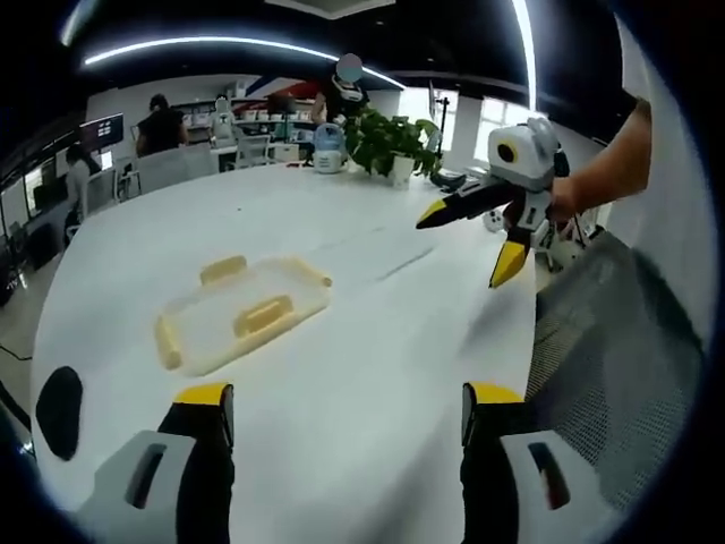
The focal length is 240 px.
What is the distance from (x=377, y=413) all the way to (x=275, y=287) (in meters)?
0.179

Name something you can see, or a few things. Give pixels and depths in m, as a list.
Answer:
- plant [384,138]: 0.706 m
- container [241,316]: 0.179 m

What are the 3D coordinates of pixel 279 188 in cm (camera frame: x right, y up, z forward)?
(-23.3, 25.5, 65.3)

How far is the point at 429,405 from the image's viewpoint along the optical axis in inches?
6.54

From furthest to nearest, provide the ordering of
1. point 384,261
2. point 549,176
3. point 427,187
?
point 427,187
point 384,261
point 549,176

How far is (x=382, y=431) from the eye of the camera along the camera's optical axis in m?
0.146

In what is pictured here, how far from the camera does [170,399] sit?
5.10 inches

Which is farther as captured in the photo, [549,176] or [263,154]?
[263,154]

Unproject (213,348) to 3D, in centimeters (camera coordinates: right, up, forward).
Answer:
(-13.2, -6.7, 18.3)

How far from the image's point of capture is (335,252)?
0.358 m

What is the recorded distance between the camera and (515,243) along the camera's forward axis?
0.649ft

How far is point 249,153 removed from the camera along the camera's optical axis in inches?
69.02

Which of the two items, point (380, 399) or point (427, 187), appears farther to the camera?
point (427, 187)

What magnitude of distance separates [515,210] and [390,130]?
0.622m

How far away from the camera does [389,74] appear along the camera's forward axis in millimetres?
4404

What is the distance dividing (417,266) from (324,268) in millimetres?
136

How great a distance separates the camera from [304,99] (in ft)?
14.268

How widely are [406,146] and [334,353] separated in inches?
30.15
